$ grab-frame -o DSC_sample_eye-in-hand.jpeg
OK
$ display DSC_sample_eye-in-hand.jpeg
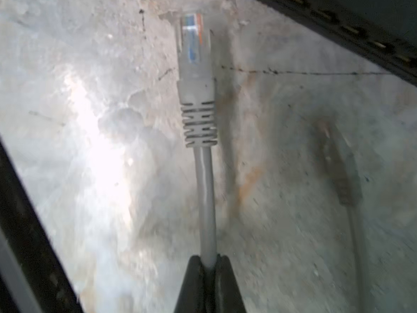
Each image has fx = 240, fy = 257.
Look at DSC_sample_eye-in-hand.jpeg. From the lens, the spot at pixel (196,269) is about 3.4 inches away.
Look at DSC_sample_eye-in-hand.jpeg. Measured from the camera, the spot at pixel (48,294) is 5.0 inches away.
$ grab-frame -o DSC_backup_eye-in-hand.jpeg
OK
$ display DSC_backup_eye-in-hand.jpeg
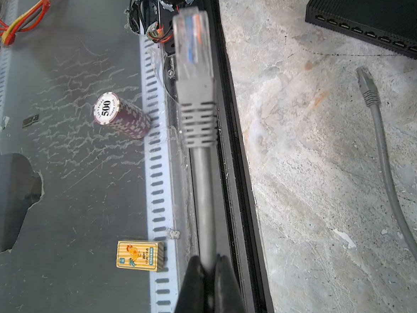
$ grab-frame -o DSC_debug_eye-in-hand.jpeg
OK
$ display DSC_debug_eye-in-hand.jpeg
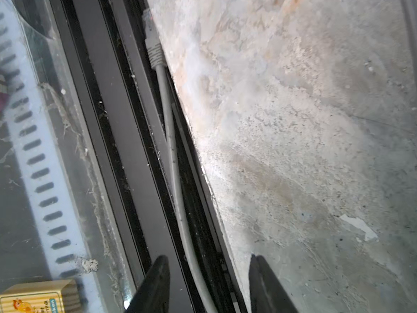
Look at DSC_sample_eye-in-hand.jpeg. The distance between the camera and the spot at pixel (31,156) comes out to 4.4 inches.
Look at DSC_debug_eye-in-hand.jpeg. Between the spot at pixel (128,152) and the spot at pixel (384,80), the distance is 6.7 inches.
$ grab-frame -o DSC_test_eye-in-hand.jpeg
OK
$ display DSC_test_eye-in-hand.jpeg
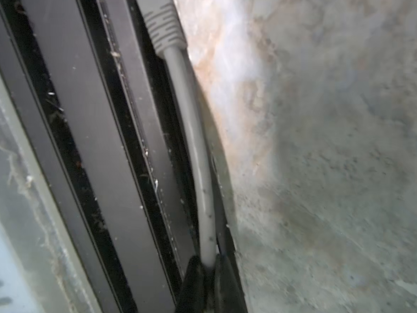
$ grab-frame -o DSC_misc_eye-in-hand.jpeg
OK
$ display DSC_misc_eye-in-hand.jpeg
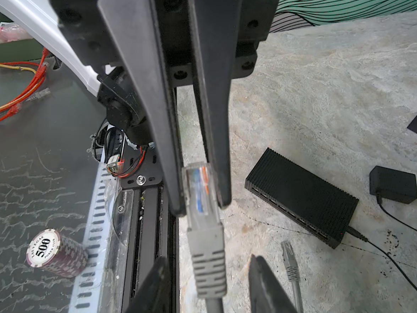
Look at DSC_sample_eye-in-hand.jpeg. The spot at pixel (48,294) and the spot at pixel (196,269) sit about 3.5 inches from each other.
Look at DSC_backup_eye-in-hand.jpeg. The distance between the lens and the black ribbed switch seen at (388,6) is 9.4 inches.
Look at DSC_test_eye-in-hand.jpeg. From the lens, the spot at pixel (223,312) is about 2.8 inches away.
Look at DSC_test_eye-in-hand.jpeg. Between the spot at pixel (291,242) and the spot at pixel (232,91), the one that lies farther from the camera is the spot at pixel (291,242).
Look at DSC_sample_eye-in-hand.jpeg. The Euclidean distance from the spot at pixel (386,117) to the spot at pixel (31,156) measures 6.9 inches.
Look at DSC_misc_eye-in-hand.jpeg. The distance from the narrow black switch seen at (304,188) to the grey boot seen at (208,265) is 11.6 inches.
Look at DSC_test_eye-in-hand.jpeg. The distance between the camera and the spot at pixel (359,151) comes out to 4.0 inches.
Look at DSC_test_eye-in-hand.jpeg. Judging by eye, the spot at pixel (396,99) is 3.7 inches from the camera.
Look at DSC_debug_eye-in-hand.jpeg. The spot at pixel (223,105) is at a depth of 6.3 inches.
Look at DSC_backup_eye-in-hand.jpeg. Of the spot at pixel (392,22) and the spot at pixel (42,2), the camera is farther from the spot at pixel (42,2).
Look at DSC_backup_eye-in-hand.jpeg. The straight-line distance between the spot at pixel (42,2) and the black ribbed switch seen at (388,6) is 23.5 inches.
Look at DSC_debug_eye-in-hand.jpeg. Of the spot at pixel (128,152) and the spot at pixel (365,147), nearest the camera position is the spot at pixel (365,147).
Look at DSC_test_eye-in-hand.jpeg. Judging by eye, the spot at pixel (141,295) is 5.2 inches from the camera.
